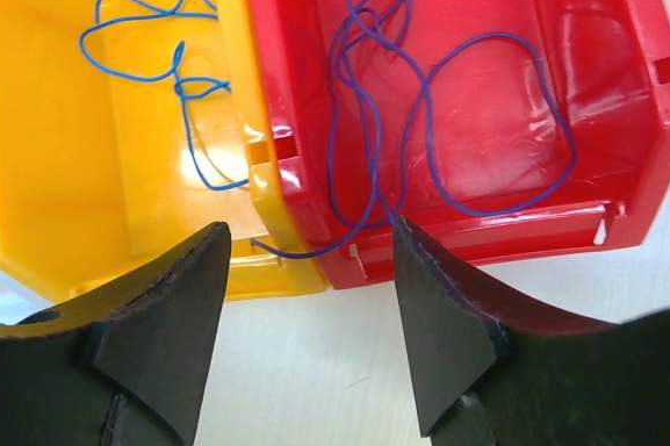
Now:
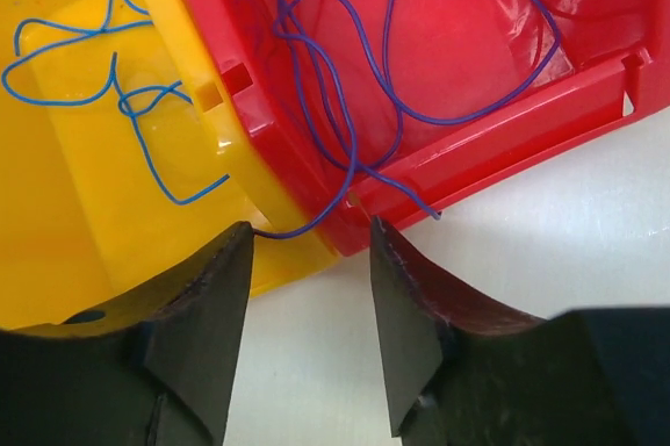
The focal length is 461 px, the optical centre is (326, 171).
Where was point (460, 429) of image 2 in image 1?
on the gripper
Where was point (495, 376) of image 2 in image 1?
on the gripper
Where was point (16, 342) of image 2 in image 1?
on the gripper
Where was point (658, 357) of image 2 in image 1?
on the gripper
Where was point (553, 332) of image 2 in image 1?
on the gripper
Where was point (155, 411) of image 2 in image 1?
on the gripper
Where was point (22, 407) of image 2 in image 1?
on the gripper
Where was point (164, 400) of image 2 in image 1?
on the gripper
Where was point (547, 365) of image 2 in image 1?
on the gripper
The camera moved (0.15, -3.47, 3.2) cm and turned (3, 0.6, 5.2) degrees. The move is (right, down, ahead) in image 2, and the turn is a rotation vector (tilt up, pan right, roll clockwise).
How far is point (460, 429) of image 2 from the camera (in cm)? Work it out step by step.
Match in image 1: it moves with the camera, so can't triangulate
Depth: about 6.1 cm
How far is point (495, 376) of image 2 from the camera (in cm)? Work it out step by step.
Match in image 1: it moves with the camera, so can't triangulate
Depth: about 4.9 cm
